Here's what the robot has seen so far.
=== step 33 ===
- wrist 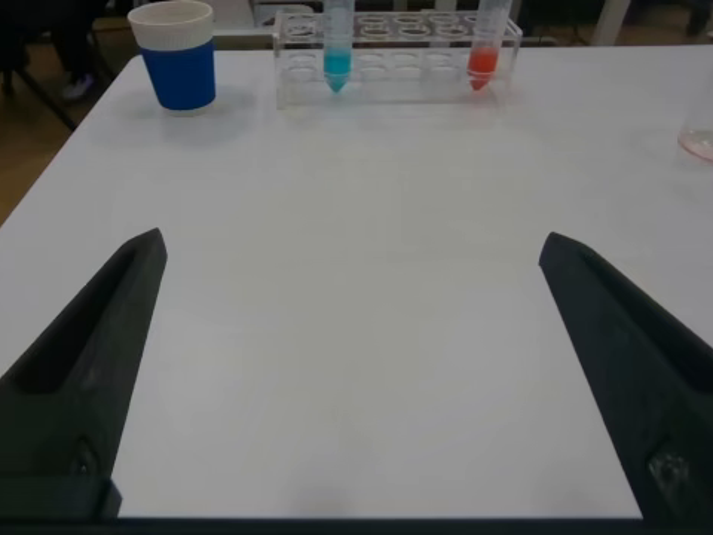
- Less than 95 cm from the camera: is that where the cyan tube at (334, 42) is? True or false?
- true
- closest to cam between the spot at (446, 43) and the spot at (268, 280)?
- the spot at (268, 280)
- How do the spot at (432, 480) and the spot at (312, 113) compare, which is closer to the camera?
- It looks like the spot at (432, 480) is nearer.
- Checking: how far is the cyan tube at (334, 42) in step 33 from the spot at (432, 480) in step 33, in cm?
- The distance is about 39.7 cm.
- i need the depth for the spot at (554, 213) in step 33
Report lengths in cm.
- It's roughly 37.6 cm from the lens.
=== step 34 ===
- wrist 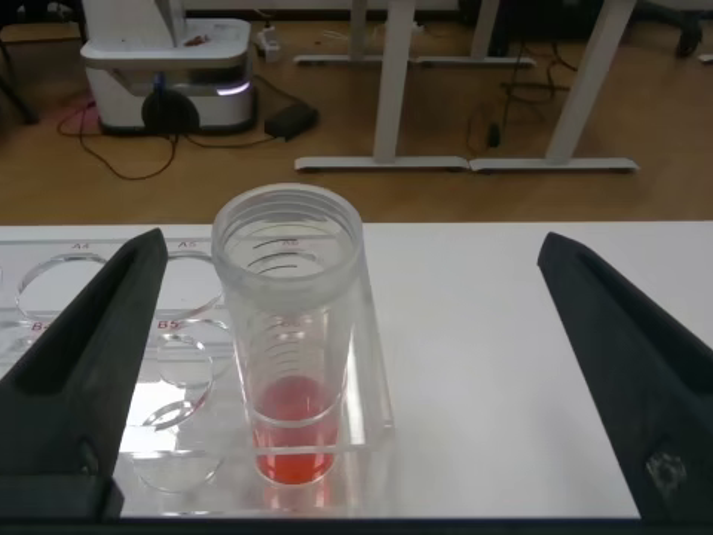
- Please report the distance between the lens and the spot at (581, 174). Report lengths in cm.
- Roughly 172.9 cm from the viewpoint.
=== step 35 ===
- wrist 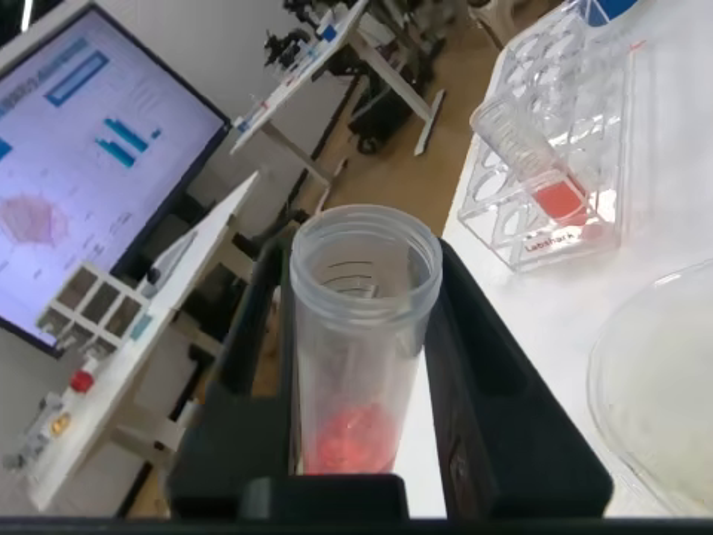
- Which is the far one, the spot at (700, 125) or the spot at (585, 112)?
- The spot at (585, 112) lies farther out.
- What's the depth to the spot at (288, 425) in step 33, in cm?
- The camera is 23.6 cm from the spot at (288, 425) in step 33.
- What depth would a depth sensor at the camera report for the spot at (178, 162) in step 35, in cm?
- I'd estimate 306.0 cm.
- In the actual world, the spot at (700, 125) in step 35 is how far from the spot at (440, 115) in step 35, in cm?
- Around 254.5 cm.
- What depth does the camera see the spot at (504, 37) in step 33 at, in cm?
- 48.3 cm or so.
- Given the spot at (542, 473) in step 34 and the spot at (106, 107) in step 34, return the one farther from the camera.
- The spot at (106, 107) in step 34 is further away.
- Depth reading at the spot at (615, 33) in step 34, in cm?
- The camera is 142.0 cm from the spot at (615, 33) in step 34.
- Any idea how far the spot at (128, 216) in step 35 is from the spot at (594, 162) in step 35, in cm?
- Somewhere around 287.7 cm.
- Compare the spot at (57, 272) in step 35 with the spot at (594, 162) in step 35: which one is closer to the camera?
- The spot at (594, 162) in step 35 is in front.
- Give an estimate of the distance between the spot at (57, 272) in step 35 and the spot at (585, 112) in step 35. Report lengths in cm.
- Estimated: 272.1 cm.
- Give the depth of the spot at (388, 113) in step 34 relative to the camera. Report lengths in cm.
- 151.1 cm from the camera.
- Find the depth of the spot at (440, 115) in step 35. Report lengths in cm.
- 276.0 cm, roughly.
